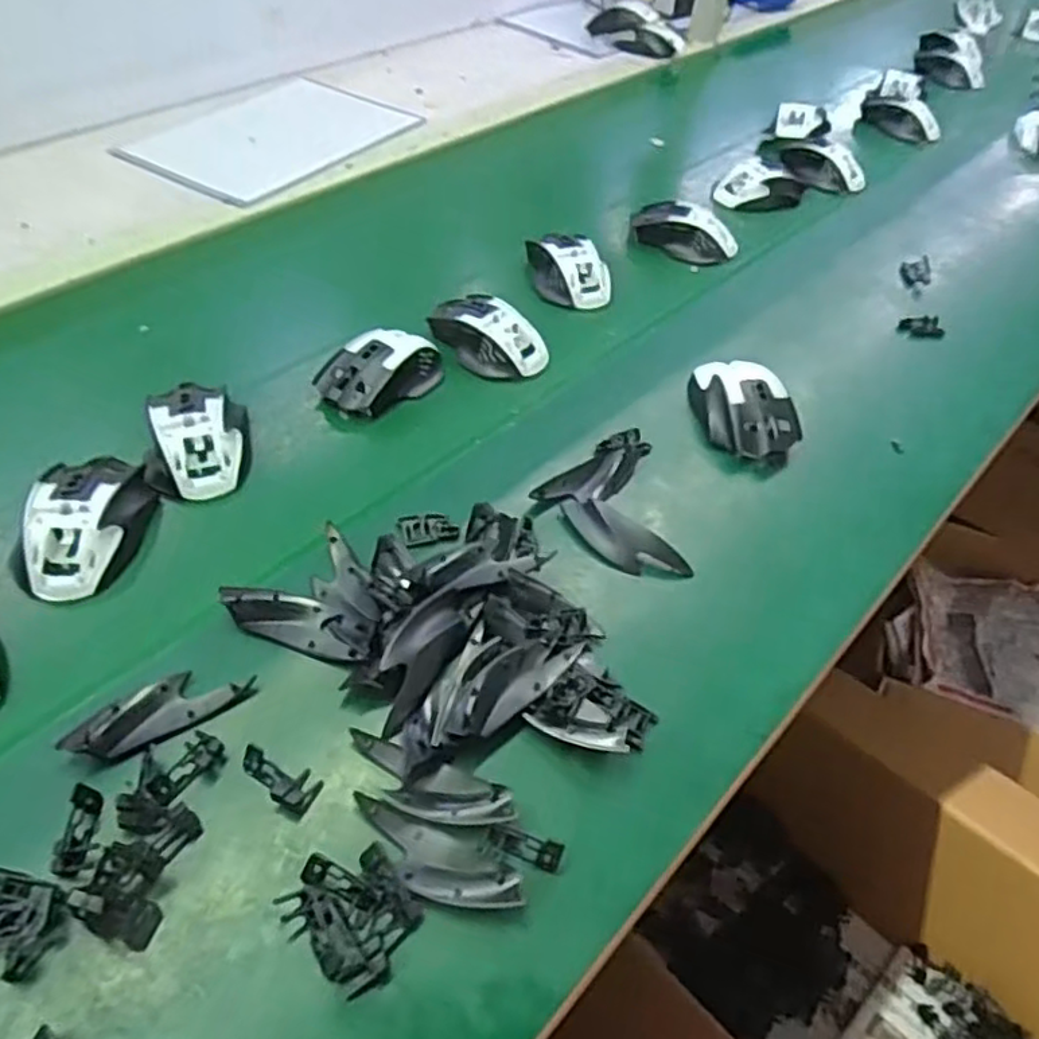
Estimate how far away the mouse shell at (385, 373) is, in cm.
67.7
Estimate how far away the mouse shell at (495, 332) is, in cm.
72.0
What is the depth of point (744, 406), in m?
0.67
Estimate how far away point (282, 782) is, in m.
0.45
